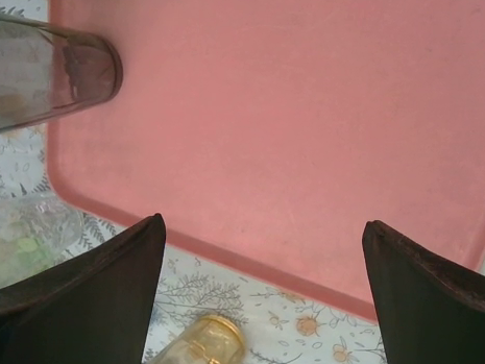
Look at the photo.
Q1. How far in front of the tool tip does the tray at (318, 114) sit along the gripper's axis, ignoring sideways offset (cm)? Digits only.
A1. 14.6

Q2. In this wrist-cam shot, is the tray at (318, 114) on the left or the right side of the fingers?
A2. right

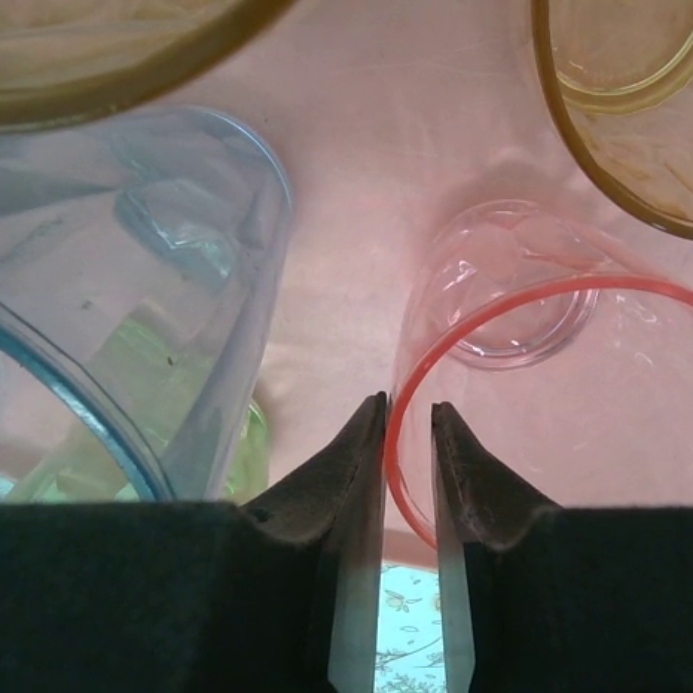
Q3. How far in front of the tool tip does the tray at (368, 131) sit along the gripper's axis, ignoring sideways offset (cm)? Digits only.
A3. 8.3

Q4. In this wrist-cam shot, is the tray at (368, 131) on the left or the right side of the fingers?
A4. left

